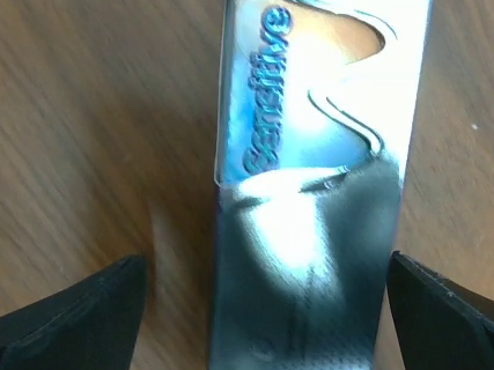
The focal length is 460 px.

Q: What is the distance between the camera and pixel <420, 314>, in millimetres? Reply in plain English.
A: Roughly 114 mm.
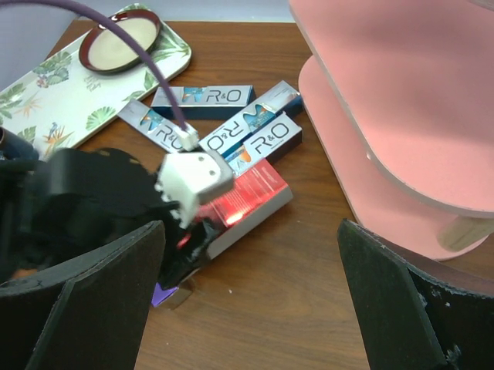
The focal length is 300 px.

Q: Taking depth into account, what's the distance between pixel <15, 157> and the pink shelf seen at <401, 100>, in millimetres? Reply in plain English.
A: 651 mm
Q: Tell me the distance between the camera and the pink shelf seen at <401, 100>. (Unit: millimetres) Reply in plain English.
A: About 271 mm.
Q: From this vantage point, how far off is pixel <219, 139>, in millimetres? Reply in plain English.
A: Maybe 492 mm.
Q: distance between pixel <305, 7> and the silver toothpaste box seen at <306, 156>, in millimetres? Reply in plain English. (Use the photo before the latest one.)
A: My estimate is 35 mm.
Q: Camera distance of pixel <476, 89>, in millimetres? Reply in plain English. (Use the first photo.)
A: Pixel <476, 89> sits about 150 mm away.
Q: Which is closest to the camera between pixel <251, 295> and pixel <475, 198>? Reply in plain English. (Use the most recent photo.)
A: Pixel <475, 198>, it seems.
